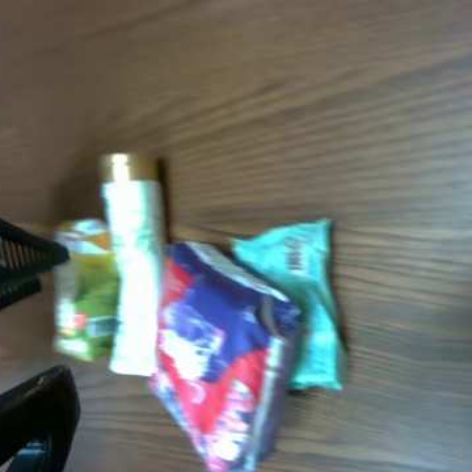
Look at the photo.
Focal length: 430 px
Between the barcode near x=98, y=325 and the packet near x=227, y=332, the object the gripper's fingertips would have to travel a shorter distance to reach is the packet.
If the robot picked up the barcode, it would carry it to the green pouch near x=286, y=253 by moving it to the right in the frame.
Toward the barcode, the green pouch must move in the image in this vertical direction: down.
